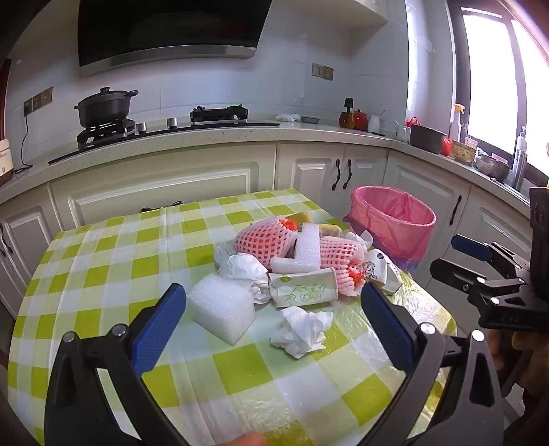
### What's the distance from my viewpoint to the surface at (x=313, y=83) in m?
1.108

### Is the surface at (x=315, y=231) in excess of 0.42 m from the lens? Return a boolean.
False

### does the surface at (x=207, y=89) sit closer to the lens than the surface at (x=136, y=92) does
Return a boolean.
False

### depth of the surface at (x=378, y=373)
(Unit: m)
0.194

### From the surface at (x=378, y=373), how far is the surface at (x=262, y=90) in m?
1.270

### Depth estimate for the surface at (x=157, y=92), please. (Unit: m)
0.784

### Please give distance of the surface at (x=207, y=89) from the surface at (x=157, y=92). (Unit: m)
0.261

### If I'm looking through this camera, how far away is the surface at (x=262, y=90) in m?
1.019

